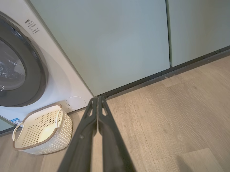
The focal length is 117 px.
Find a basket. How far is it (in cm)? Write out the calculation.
Position in the image: (60, 138)
Opposite edges: (13, 142), (72, 122)
Span in the image = √((72 − 13)² + (142 − 122)²) = 62 px
Real span ≈ 30.8 cm
Distance = focal length × real span / span in the image = 117 × 30.8 / 62 = 58.1 cm
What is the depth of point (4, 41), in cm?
39.7
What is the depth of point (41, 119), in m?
0.710
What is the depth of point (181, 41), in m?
0.474
